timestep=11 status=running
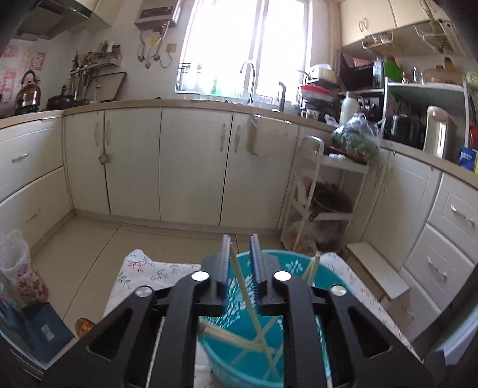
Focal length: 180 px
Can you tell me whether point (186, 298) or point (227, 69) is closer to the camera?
point (186, 298)
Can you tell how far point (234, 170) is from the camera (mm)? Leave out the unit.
991
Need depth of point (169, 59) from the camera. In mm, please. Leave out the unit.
1129
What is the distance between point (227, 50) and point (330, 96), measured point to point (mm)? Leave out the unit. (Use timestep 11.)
934
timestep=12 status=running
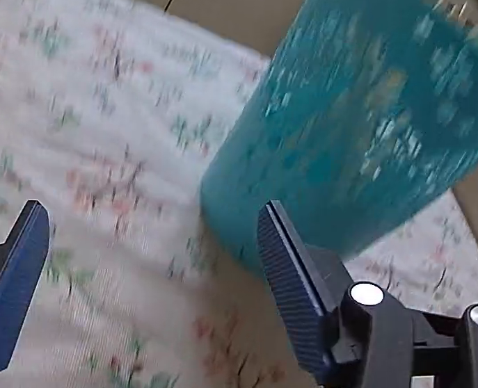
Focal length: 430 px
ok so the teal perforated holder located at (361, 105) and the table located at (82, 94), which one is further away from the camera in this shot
table
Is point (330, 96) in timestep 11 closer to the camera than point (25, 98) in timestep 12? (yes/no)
No
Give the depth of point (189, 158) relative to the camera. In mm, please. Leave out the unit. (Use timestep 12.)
258
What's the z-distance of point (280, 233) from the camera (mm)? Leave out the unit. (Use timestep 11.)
1197
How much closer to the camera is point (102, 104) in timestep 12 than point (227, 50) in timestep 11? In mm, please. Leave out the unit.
974
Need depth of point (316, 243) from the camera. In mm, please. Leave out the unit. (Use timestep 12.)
206
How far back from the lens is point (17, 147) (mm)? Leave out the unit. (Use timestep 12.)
184
